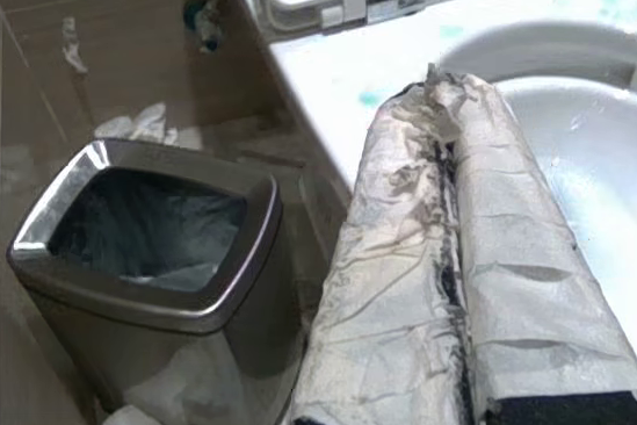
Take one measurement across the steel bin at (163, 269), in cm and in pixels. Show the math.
True size ~ 27.3 cm
Edge pixels: (129, 404), (194, 151)
Apparent size = sqrt((194 - 129)**2 + (404 - 151)**2) = 261 px
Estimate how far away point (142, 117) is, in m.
1.133
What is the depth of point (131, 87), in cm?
109.5
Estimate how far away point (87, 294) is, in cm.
63.6
